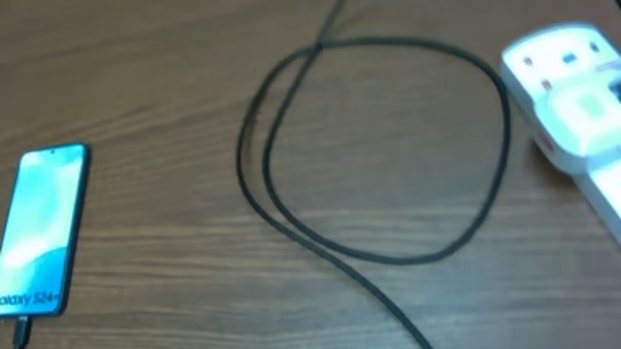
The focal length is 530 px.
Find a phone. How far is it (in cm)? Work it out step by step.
Location: (38, 246)
Opposite edges: (25, 313), (53, 148)
Apparent size = √((53 - 25)² + (313 - 148)²) = 167 px
Real size ≈ 15.4 cm
Distance = focal length · real size / apparent size = 530 · 15.4 / 167 = 48.9 cm
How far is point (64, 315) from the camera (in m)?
0.432
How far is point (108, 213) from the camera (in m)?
0.459
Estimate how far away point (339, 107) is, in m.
0.427
